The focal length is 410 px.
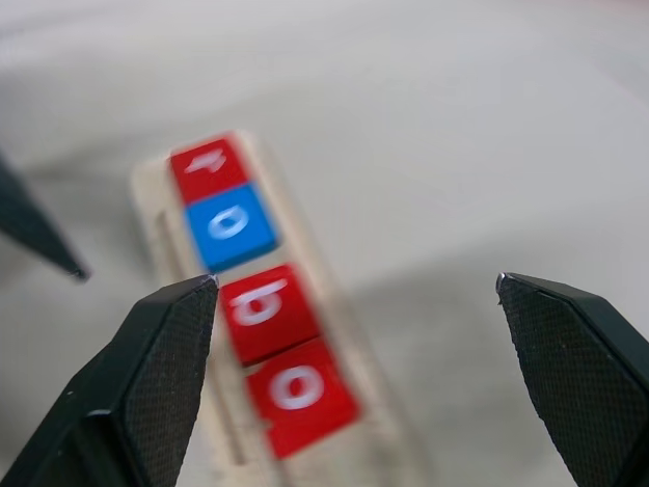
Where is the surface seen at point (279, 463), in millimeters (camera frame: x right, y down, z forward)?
(-14, 71, 131)

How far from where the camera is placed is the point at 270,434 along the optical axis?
130mm

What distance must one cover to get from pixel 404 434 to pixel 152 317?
98mm

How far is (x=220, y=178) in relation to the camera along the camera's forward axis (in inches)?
6.97

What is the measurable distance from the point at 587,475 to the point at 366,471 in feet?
0.246

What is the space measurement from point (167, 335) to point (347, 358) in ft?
0.285

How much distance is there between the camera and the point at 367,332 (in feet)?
0.501

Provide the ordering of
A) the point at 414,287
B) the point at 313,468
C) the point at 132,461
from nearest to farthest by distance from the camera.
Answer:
1. the point at 132,461
2. the point at 313,468
3. the point at 414,287

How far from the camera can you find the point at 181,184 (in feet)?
0.578

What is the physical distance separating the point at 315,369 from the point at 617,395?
91 millimetres

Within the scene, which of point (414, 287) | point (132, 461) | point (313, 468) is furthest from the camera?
point (414, 287)

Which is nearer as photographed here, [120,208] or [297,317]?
[297,317]

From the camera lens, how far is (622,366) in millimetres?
63

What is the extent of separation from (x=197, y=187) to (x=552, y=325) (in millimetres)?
142

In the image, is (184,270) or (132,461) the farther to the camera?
(184,270)

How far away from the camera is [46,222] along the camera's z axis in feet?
0.360

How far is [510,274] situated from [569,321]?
1.03 inches

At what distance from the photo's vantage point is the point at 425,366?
144mm

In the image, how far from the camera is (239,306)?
14.9 centimetres

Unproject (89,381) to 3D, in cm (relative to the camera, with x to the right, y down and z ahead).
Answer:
(-3.4, 2.0, 5.9)

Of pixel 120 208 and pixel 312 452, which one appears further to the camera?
pixel 120 208

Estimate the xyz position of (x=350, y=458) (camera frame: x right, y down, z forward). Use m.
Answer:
(0.008, 0.069, 0.132)

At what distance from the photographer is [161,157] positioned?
0.190m
